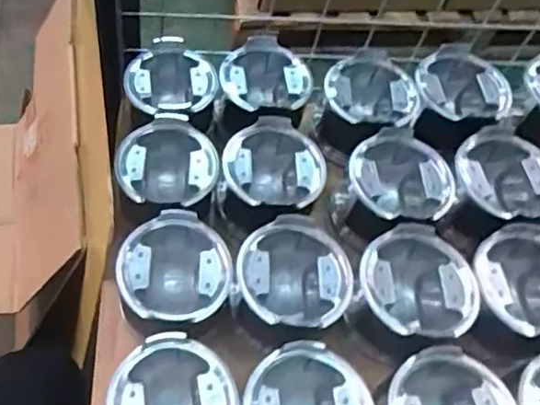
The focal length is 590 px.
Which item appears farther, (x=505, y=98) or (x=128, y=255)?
(x=505, y=98)

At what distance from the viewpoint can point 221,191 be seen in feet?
1.951

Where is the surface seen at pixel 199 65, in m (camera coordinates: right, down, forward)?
(-0.077, -0.148, 0.630)

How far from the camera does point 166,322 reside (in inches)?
18.64

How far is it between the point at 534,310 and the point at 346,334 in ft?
0.552

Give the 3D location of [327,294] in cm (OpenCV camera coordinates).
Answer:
(4.6, 7.8, 53.2)

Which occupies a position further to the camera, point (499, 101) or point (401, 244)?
point (499, 101)

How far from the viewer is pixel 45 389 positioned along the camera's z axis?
0.607 metres

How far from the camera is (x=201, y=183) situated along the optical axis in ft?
1.835

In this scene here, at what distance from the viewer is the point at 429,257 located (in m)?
0.587

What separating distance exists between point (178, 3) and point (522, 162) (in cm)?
39.5

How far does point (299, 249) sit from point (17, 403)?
13.16 inches

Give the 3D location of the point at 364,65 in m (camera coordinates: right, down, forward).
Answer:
(0.102, -0.153, 0.676)

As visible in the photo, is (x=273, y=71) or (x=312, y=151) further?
(x=273, y=71)

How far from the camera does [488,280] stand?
0.561 meters

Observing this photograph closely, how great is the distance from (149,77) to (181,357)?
301mm

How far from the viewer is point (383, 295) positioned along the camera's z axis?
535mm

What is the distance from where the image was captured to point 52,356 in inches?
24.57

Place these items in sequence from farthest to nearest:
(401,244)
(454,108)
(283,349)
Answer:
1. (454,108)
2. (401,244)
3. (283,349)

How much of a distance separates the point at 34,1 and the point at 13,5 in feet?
0.189

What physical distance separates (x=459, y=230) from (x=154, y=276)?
1.012 ft

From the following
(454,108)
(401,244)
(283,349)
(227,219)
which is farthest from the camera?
(454,108)

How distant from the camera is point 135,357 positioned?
463 mm
